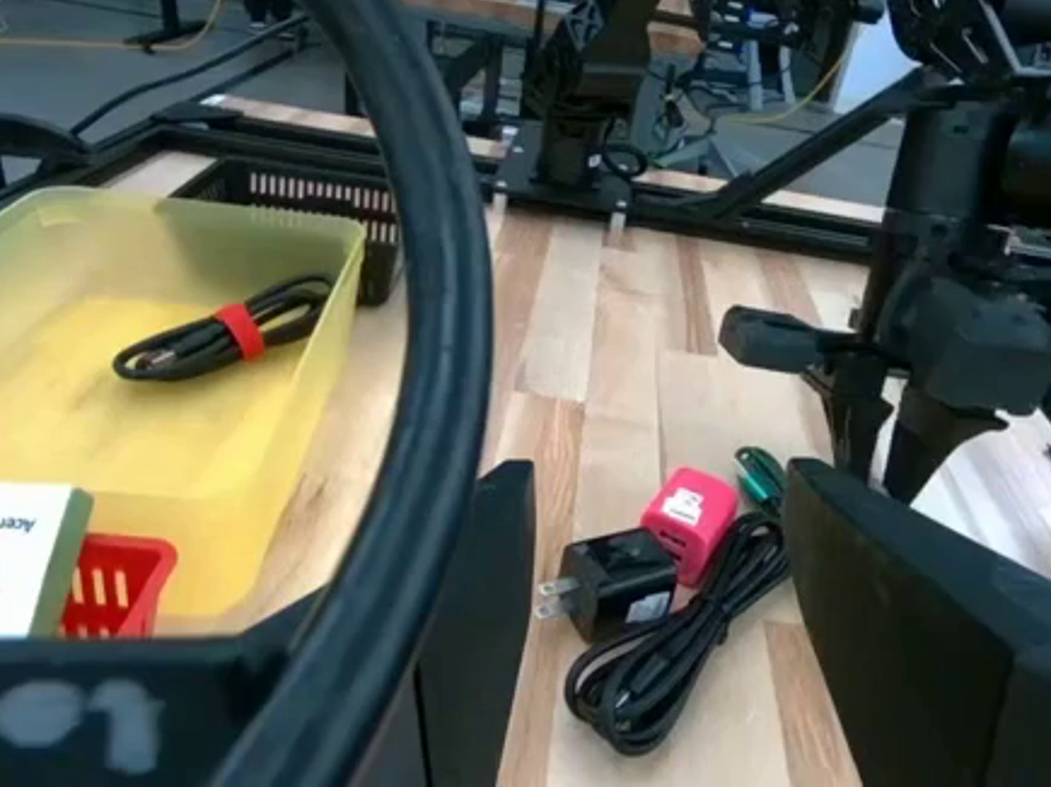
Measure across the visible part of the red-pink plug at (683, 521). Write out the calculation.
Real size ≈ 3.5 cm
Opposite edges: (651, 504), (721, 542)
Apparent size = √((721 − 651)² + (542 − 504)²) = 80 px
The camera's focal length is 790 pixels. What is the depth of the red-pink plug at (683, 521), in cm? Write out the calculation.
Distance = focal length × real size / apparent size = 790 × 3.5 / 80 = 34.6 cm
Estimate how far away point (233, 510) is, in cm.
27.4
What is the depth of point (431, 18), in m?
1.891
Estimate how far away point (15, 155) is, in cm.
58.7
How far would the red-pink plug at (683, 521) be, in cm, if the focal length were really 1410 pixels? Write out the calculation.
Distance = focal length × real size / apparent size = 1410 × 3.5 / 80 = 61.7 cm
